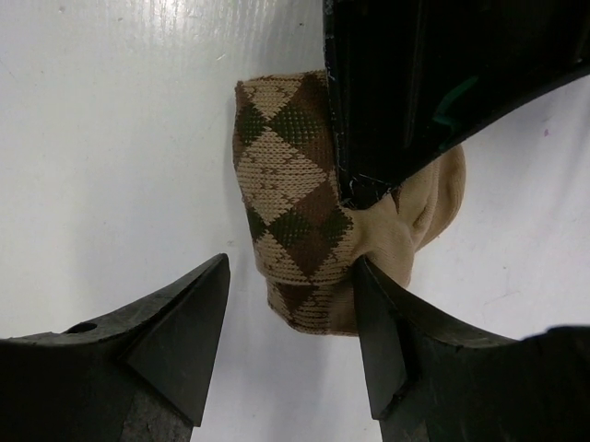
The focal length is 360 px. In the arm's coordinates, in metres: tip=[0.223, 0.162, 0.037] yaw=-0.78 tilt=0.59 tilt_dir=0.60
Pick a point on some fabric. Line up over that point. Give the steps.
Fabric: at (308, 238)
Going straight down, the gripper lands at: (289, 264)
Gap right in the picture ≈ 0.006 m
Gap up in the picture ≈ 0.015 m
Picture right, in the arm's axes = (cos(yaw), sin(yaw)) = (cos(-0.78), sin(-0.78)) = (0.711, -0.703)
Picture up, in the arm's axes = (-sin(yaw), cos(yaw)) = (0.703, 0.711)
Move = gap right × picture right + gap up × picture up = 0.006 × (0.711, -0.703) + 0.015 × (0.703, 0.711) = (0.015, 0.006) m
Target = tip + move = (0.223, 0.162) + (0.015, 0.006) = (0.238, 0.168) m
Length of the move = √(0.015² + 0.006²) = 0.016 m
Lined up before the move (within 0.02 m)? 0.016 < 0.02, so yes
